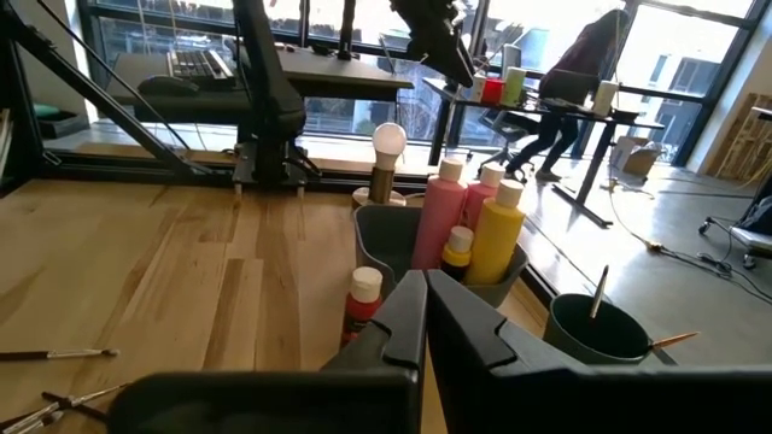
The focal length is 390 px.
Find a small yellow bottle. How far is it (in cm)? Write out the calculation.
Position in the image: (502, 218)
Opposite edges: (483, 283), (512, 181)
Size in pixels = √((512 - 483)² + (283 - 181)²) = 106 px
Physical size ≈ 12.6 cm
Depth = focal length · physical size / size in pixels = 390 · 12.6 / 106 = 46.4 cm
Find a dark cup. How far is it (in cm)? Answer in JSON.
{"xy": [607, 339], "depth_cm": 35.7}
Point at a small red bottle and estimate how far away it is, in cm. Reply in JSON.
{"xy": [363, 299], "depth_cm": 35.2}
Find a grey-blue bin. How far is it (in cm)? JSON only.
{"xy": [384, 223], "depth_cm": 54.3}
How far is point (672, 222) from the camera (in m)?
3.203
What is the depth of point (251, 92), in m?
0.660
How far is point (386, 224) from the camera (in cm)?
54.5
